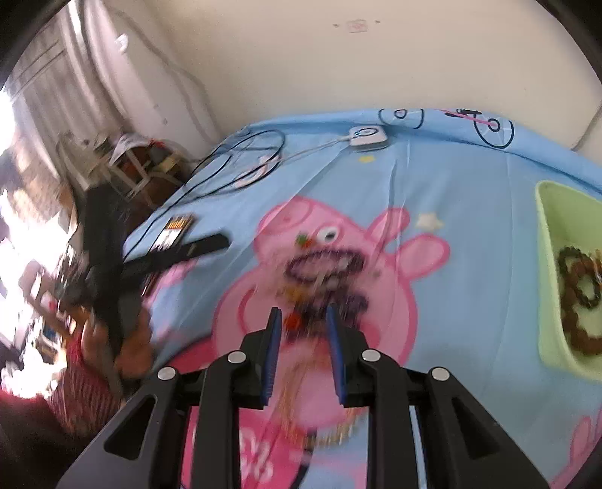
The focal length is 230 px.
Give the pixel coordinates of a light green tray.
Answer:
(549,271)

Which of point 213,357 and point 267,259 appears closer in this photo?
point 213,357

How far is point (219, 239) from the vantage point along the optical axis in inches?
7.89

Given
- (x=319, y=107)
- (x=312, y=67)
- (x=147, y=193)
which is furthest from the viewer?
(x=147, y=193)

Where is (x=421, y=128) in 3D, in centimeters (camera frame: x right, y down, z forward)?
(18.6, -20.3, 28.9)

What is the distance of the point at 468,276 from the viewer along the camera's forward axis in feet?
0.493

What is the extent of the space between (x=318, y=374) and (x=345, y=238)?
0.128m

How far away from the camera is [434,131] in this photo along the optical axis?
277 mm

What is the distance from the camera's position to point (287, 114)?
47.3cm

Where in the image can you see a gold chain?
[301, 425]

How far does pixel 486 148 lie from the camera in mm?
234

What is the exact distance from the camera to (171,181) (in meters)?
0.640

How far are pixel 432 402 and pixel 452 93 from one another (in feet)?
1.327

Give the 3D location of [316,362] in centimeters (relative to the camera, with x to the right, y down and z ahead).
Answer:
(1.0, 7.5, 15.5)

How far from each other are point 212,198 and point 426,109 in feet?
1.302

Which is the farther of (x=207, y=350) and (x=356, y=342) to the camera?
(x=207, y=350)

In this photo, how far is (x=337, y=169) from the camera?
1.015ft

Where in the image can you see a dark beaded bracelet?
(323, 263)

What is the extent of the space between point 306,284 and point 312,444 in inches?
5.21

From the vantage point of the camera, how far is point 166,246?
333 millimetres
